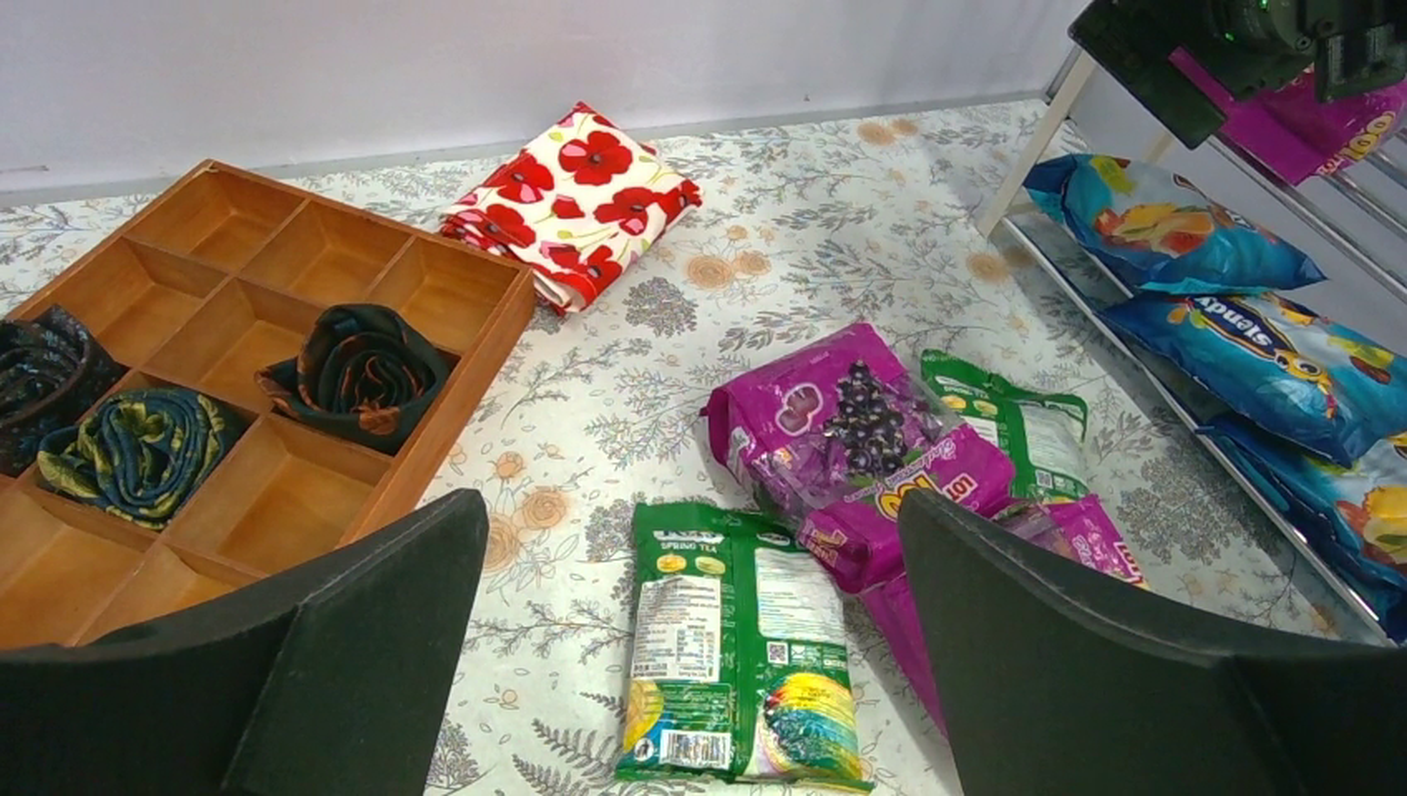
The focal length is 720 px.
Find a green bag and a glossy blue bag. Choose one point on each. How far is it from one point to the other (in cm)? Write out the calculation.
Green bag: at (740, 705), depth ≈ 37.4 cm
Glossy blue bag: at (1180, 247), depth ≈ 53.1 cm
Difference in the image plane ≈ 43.7 cm
Depth difference = 53.1 − 37.4 = 15.7 cm
Total distance = √(difference in the image plane² + depth difference²) = √(43.7² + 15.7²) = 46.4 cm
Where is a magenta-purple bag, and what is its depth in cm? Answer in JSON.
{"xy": [833, 435], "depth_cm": 45.1}
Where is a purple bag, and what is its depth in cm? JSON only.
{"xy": [1306, 136], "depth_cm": 44.5}
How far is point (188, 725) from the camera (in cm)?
6.2
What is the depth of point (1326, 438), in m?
0.48
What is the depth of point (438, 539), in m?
0.12
